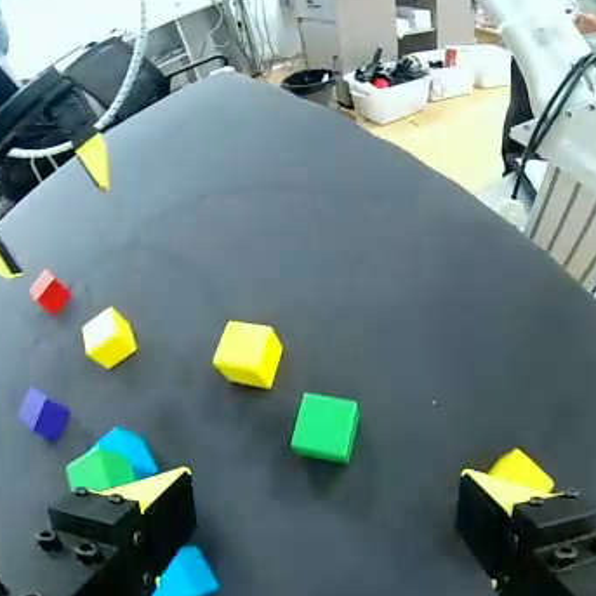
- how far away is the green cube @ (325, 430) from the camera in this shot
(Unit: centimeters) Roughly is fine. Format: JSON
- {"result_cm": 19}
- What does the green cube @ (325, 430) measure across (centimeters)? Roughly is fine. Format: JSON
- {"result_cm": 3}
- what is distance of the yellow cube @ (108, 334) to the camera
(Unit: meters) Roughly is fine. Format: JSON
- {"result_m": 0.24}
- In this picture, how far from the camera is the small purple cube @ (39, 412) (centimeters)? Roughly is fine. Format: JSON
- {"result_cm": 22}
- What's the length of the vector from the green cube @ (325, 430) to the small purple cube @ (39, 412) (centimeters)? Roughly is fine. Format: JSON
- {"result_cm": 22}
